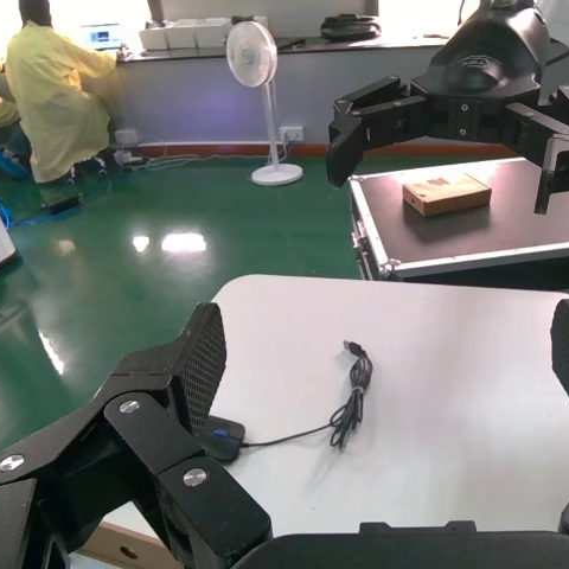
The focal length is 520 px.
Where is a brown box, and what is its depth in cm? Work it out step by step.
Location: (446, 195)
Edge pixels: (405, 201), (488, 187)
Span in the image = sqrt((488 - 405)^2 + (201 - 187)^2) = 84 px
Real span: about 26.6 cm
Distance = focal length * real span / span in the image = 520 * 26.6 / 84 = 164.7 cm
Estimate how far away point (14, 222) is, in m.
2.792
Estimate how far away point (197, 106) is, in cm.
341.1
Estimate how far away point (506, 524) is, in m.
0.488
